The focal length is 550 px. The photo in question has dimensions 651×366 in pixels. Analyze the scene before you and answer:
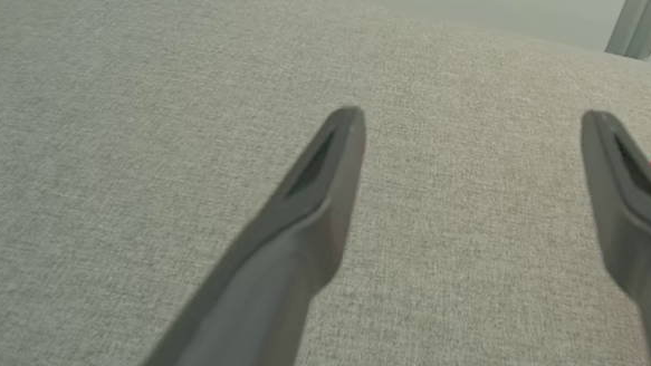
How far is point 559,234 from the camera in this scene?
251 millimetres

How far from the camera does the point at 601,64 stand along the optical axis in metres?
0.402

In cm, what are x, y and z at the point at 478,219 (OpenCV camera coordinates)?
(7.2, 1.8, 25.6)

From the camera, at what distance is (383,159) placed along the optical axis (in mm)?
284

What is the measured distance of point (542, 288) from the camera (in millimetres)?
231

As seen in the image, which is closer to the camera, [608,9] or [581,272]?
[581,272]

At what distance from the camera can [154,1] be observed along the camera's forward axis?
0.403 meters

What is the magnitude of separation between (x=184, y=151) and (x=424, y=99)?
5.45 inches

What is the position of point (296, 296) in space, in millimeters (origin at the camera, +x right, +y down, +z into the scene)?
(-3, 15, 79)

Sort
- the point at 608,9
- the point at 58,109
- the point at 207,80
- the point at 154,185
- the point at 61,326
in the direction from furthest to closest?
the point at 608,9 → the point at 207,80 → the point at 58,109 → the point at 154,185 → the point at 61,326

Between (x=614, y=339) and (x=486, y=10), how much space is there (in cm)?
59.4

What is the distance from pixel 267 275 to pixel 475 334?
6.35 inches

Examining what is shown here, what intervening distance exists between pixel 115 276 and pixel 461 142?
17.4cm

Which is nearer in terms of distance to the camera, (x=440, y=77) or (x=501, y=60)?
(x=440, y=77)

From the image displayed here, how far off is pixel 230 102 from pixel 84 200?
90mm

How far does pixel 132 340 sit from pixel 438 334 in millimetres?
108

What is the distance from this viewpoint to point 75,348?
21.2 centimetres

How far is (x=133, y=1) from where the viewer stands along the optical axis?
400 millimetres

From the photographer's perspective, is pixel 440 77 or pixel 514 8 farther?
pixel 514 8

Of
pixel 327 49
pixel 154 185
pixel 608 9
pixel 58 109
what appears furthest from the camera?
pixel 608 9

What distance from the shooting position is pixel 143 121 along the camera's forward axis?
0.296 meters

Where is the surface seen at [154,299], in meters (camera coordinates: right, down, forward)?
(-0.060, 0.041, 0.225)

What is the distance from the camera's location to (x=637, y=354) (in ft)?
0.687
